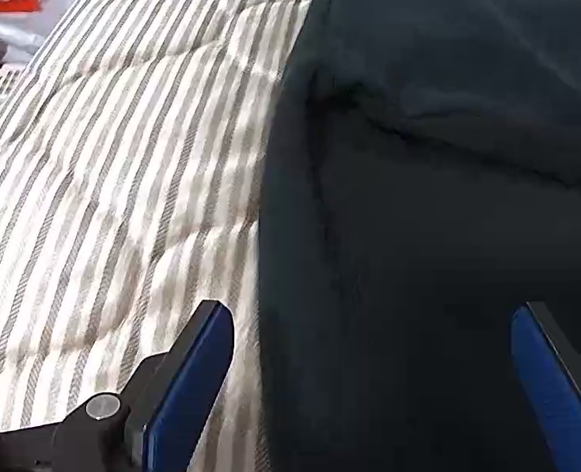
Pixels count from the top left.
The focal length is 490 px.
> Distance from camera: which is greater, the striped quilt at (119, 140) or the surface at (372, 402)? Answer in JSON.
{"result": "striped quilt at (119, 140)"}
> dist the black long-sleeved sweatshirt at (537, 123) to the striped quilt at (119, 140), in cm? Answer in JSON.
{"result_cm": 18}
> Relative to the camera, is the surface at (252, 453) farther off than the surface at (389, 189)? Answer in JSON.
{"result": false}
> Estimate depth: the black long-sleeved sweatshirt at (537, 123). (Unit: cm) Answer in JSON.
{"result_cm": 19}
